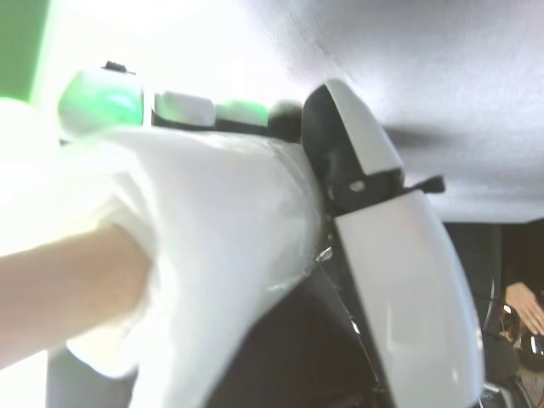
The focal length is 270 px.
What distance is the spot at x=234, y=73 from the camera at?
about 4.7 in
Tell me the distance from the viewpoint to the spot at x=183, y=16.
about 3.5 in
What's the camera's distance to the spot at x=169, y=26?
about 3.7 in
How far is the spot at x=183, y=16 to the spot at x=169, y=26?
about 0.3 in
